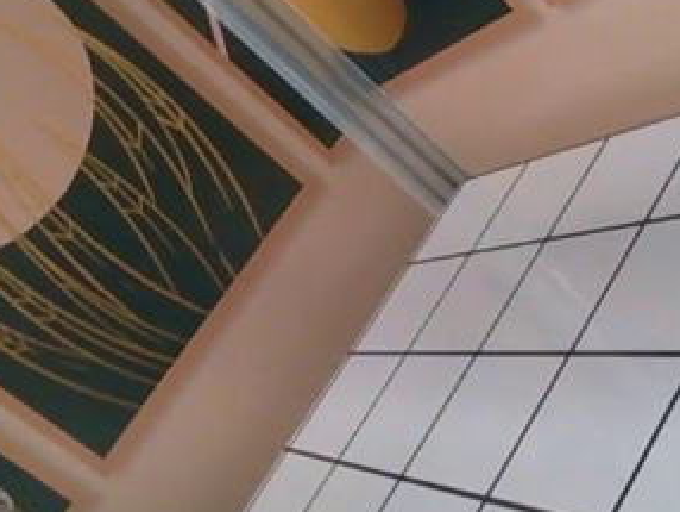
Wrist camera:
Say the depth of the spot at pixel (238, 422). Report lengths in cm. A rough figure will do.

Depth: 84 centimetres.

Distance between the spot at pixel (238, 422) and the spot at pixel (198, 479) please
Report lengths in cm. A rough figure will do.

Just about 6 centimetres.

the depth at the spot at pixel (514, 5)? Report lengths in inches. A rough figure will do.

About 27 inches.

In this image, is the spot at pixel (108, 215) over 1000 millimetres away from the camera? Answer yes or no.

no

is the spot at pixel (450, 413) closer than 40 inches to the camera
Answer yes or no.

yes

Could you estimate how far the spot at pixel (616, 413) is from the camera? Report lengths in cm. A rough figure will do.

It's 48 centimetres away.

